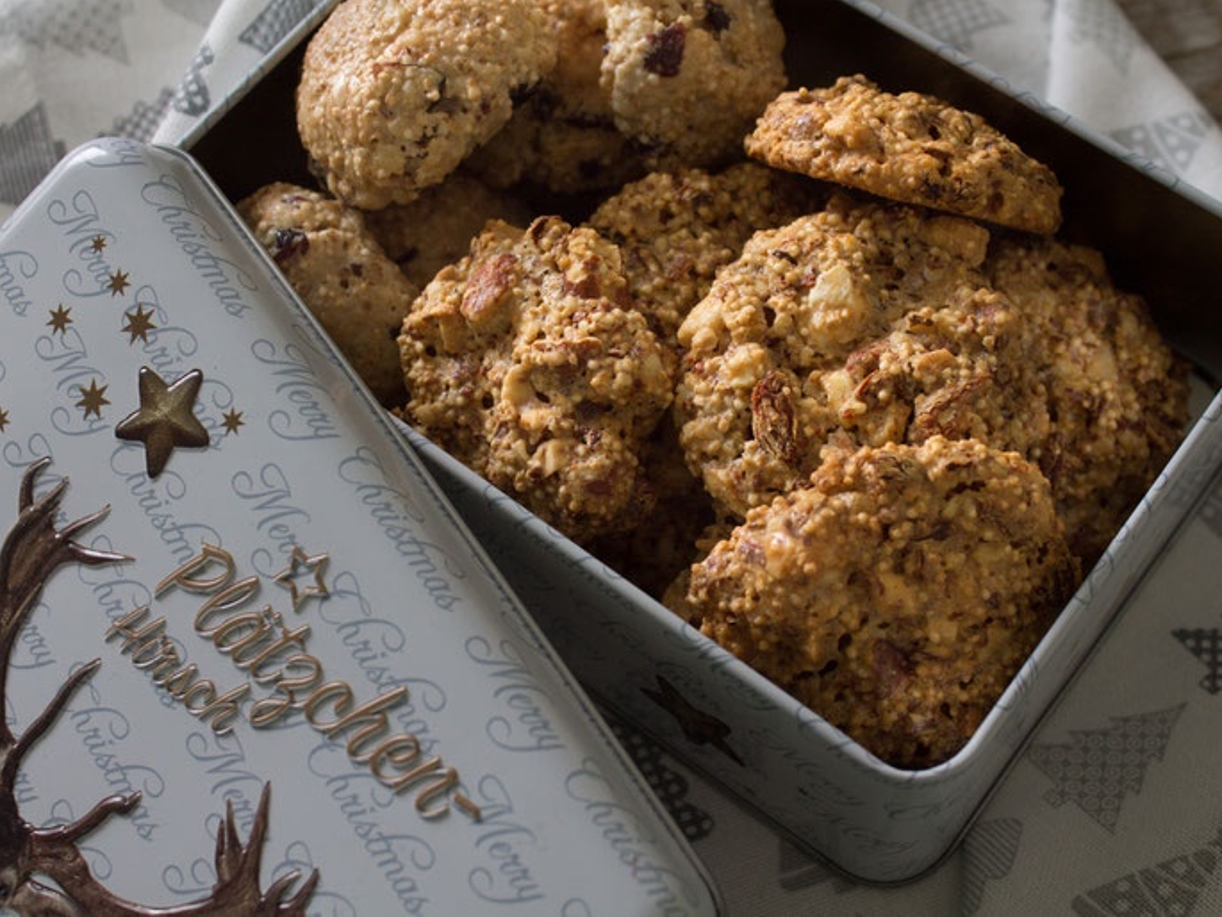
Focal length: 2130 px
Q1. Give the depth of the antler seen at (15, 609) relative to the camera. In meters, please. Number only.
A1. 0.329

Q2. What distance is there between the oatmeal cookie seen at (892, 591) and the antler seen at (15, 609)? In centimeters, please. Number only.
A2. 13.4

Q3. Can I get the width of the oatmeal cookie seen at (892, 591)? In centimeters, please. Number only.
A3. 5.5

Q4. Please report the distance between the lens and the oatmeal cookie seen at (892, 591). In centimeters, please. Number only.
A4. 31.8

